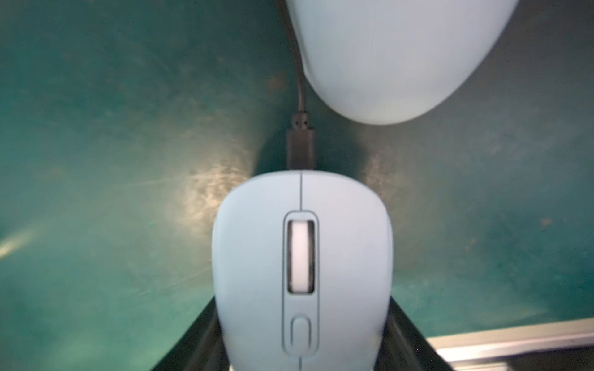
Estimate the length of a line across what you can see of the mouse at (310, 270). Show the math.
Actual span ≈ 5.9 cm
Endpoints: (212, 270), (392, 270)
Apparent span = 392 - 212 = 180 px
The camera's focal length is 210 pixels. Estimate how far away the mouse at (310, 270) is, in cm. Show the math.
Depth = focal length * actual span / apparent span = 210 * 5.9 / 180 = 6.9 cm
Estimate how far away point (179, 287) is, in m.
0.111
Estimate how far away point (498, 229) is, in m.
0.097
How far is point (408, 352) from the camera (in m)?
0.066
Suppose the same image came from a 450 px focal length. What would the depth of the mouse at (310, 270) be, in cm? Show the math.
Depth = focal length * actual span / apparent span = 450 * 5.9 / 180 = 14.8 cm
